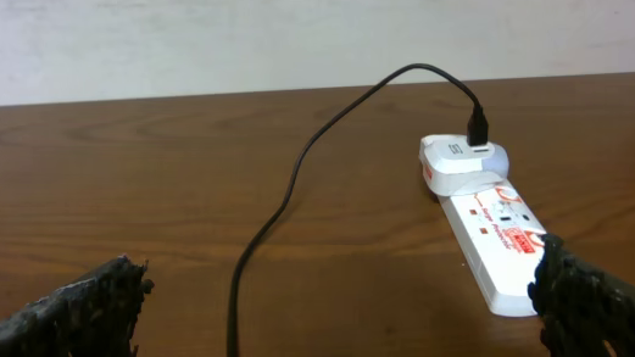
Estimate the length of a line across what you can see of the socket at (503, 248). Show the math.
True size ≈ 6.6 cm
Edge pixels: (468, 264), (543, 230)
Apparent size = √((543 - 468)² + (264 - 230)²) = 82 px
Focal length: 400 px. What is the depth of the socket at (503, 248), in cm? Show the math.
Depth = focal length · true size / apparent size = 400 · 6.6 / 82 = 32.2 cm
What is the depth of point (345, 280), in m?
0.301
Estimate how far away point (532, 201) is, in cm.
36.5
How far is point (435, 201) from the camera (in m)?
0.373
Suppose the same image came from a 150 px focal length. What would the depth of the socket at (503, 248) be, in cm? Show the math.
Depth = focal length · true size / apparent size = 150 · 6.6 / 82 = 12.1 cm
